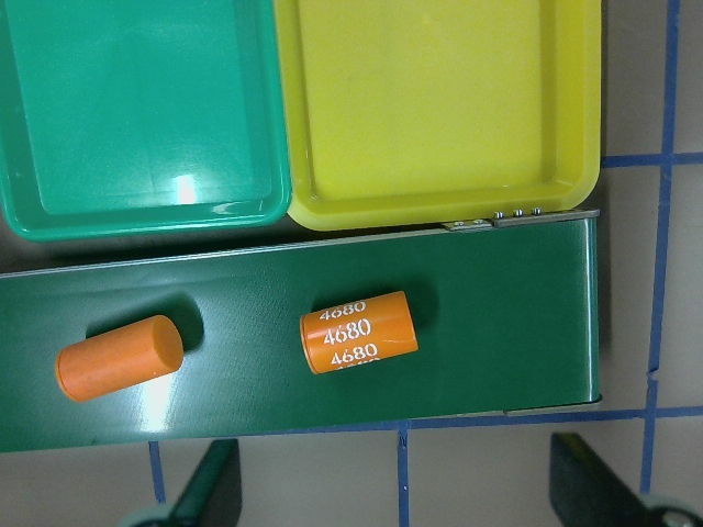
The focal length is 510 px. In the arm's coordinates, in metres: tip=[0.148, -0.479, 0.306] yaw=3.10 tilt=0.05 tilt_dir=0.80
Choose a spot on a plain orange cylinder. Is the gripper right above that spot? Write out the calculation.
Plain orange cylinder: pixel (123, 357)
Going straight down, the gripper lands at: (379, 303)
Error right in the image ≈ -0.193 m
Error up in the image ≈ -0.038 m
Image right, in the arm's axes = (cos(yaw), sin(yaw)) = (cos(3.10), sin(3.10)) = (-0.999, 0.042)
Image up, in the arm's axes = (-sin(yaw), cos(yaw)) = (-0.042, -0.999)
Move = error right × image right + error up × image up = -0.193 × (-0.999, 0.042) + (-0.038) × (-0.042, -0.999) = (0.194, 0.030) m
Goal = tip + move = (0.148, -0.479) + (0.194, 0.030) = (0.342, -0.449) m
Length of the move = √(0.194² + 0.030²) = 0.196 m
Lined up (within 0.02 m)? 0.196 ≥ 0.02, so no
